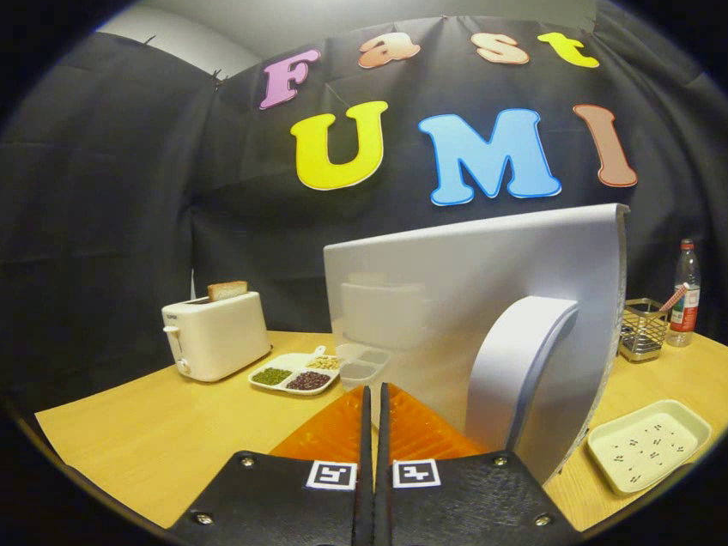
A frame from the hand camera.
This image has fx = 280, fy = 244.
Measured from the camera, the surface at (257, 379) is 42 cm away.
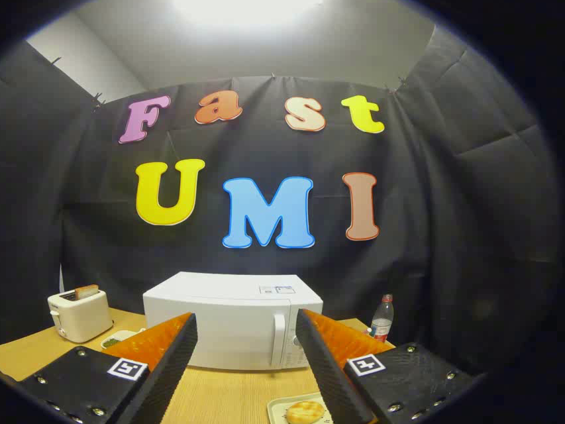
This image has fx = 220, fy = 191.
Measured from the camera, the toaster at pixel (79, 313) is 33 cm away.
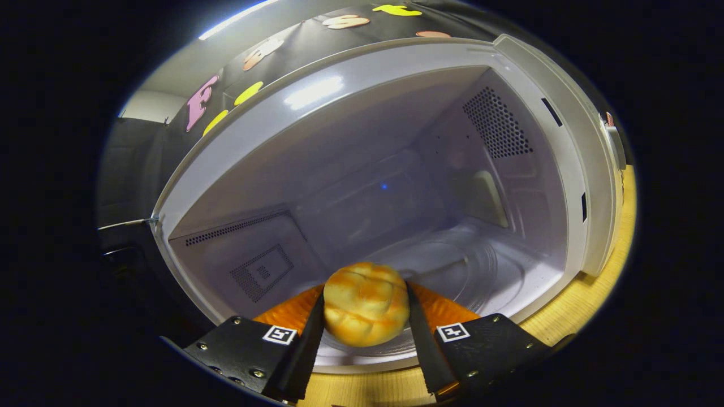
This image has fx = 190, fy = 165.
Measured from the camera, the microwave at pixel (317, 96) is 6 cm away.
